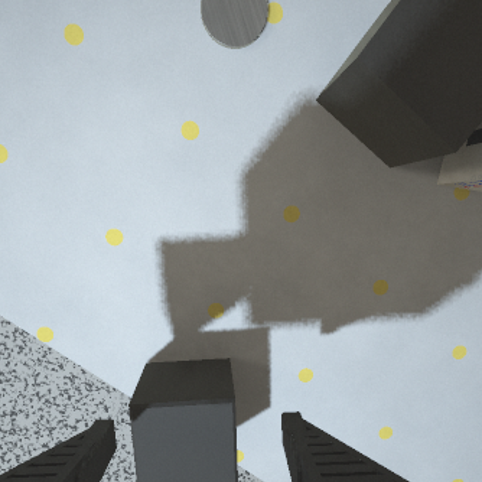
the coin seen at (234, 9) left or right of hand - Right
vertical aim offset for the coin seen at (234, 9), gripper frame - Up: 0.132 m
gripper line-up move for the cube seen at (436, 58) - Right: 0.064 m; up: 0.104 m
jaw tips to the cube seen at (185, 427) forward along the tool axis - 0.010 m
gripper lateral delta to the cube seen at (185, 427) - Left: 0.005 m
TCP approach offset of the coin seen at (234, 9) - 0.038 m
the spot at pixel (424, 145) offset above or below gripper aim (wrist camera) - Up: 0.084 m
